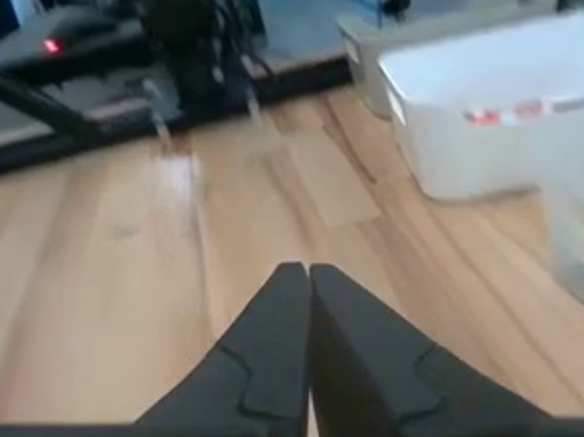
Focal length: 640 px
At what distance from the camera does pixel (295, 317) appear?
approx. 8.3 centimetres
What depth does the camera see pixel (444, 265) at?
approx. 40.9 centimetres
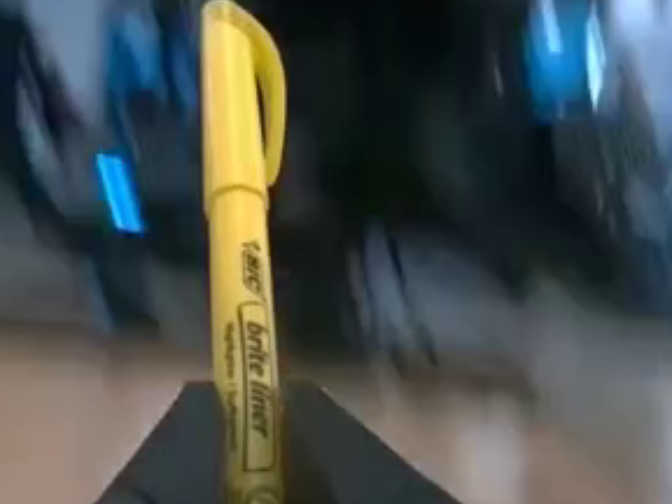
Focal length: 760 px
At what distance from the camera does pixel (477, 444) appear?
approx. 49.8 centimetres
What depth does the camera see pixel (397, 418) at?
approx. 50.9 centimetres
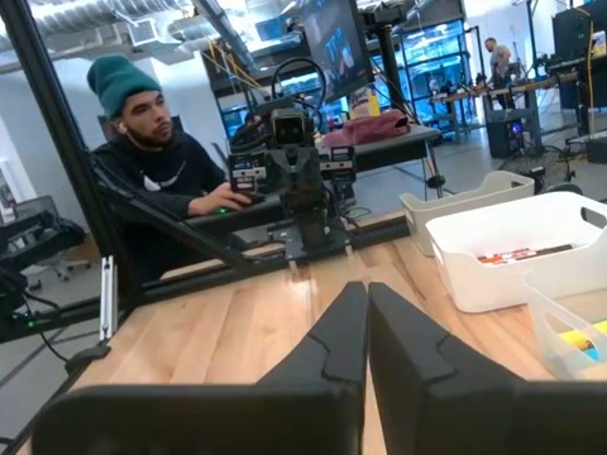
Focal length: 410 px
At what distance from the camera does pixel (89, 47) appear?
approx. 469.1 centimetres
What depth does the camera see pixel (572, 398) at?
approx. 3.3 centimetres
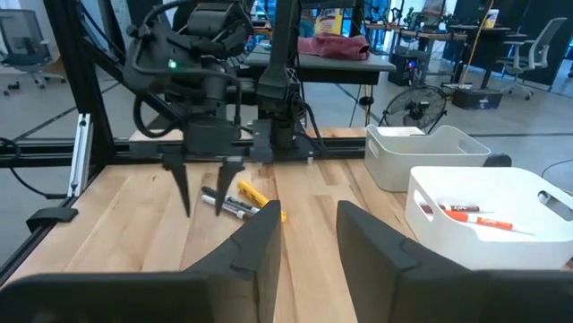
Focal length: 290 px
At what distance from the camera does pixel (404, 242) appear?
approx. 7.3 centimetres
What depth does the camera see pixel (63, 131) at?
approx. 276.4 centimetres
